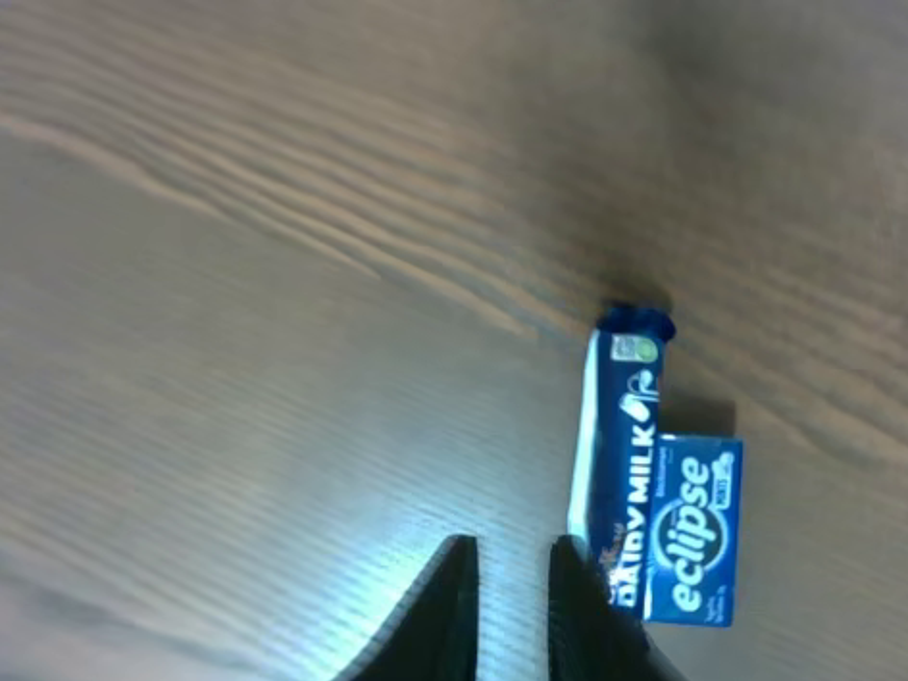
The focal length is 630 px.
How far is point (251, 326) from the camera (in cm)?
29.2
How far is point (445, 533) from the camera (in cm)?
28.1
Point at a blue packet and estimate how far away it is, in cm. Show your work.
Position in the image: (699, 462)
Edges: (687, 624), (699, 438)
Size in the image = sqrt((699 - 687)^2 + (624 - 438)^2) = 186 px
Physical size ≈ 7.5 cm
Depth = focal length * physical size / size in the image = 630 * 7.5 / 186 = 25.4 cm
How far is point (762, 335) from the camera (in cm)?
27.9
